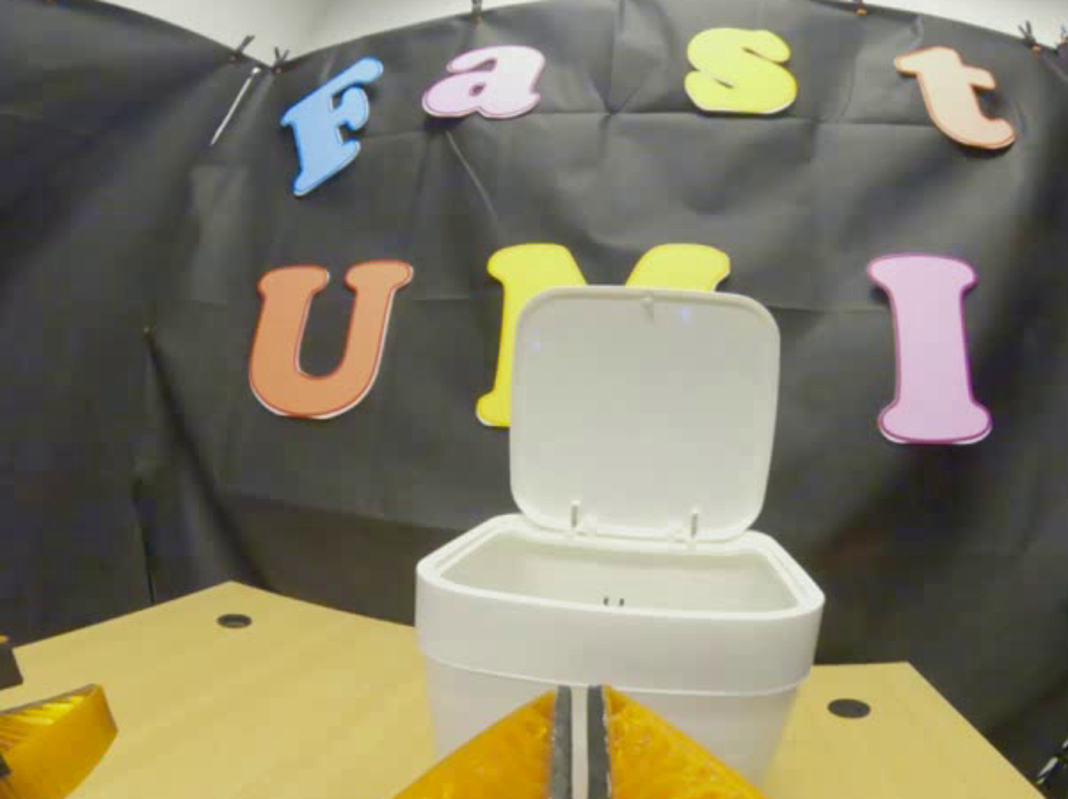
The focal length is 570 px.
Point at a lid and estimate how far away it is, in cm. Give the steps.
Position in the image: (642, 363)
Opposite edges: (512, 405), (773, 420)
Apparent size = √((773 − 512)² + (420 − 405)²) = 261 px
Actual size ≈ 19.2 cm
Distance = focal length × actual size / apparent size = 570 × 19.2 / 261 = 41.9 cm
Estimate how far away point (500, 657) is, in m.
0.243
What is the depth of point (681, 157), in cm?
77.0
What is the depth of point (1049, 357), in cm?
60.9
